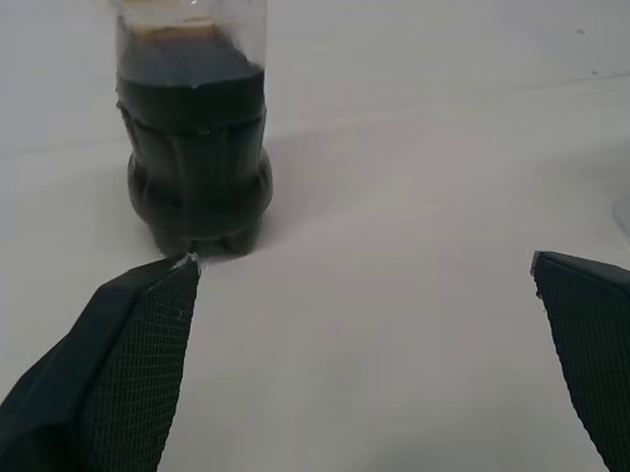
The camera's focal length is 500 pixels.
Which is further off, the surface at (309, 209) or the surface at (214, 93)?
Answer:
the surface at (309, 209)
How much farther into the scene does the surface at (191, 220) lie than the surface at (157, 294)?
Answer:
10 cm
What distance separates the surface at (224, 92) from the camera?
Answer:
16 cm
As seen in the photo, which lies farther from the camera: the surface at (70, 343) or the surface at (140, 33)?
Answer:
the surface at (140, 33)
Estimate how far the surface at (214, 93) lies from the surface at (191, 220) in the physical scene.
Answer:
5 cm
